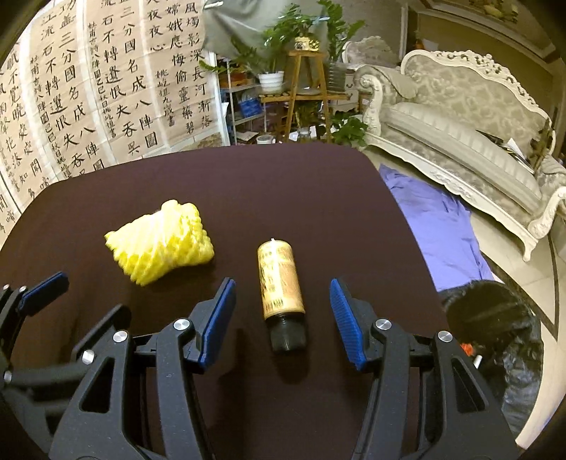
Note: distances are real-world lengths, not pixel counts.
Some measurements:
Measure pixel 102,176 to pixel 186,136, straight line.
Approximately 825 millimetres.
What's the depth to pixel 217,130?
Pixel 217,130 sits about 1096 millimetres away.
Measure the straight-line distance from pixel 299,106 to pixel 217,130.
Best guess: 529 millimetres.
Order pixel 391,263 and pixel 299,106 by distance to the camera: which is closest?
Pixel 391,263, by the look of it.
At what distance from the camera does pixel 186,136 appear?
Roughly 980 millimetres from the viewpoint.
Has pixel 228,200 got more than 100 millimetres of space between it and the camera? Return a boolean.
true
